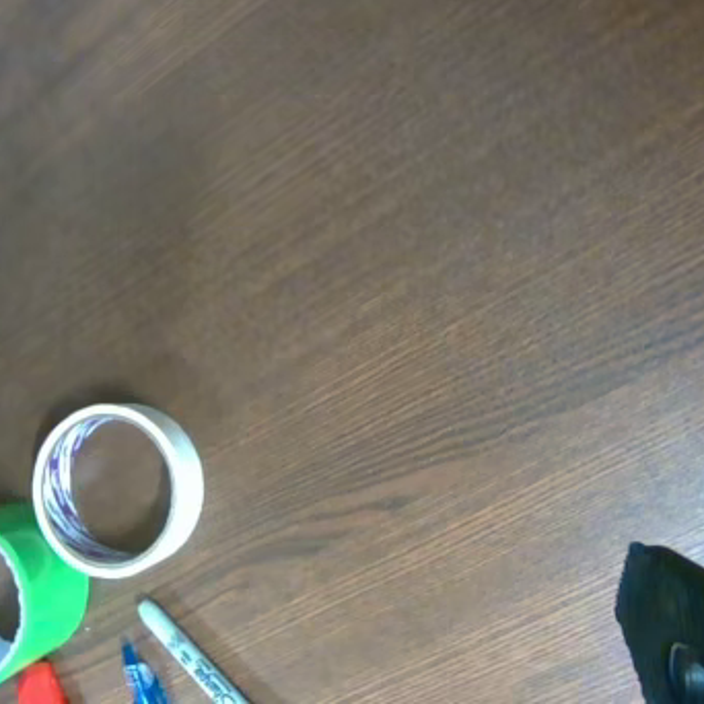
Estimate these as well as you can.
Input: Which way, up or down in its own camera frame, should the end effector shift to point directly at the green tape roll at (52,587)?
Output: Down.
Input: how far in front of the tool tip is the marker at (202,672), along the approach
Output: Roughly 16.8 cm.
Input: You're looking through the wrist camera. How would you move to aim straight at the marker at (202,672)?
Output: 5.6 cm left, 23.2 cm down.
Input: How far in front of the end effector tip, along its axis, is the green tape roll at (52,587)?
Output: Roughly 18.9 cm.
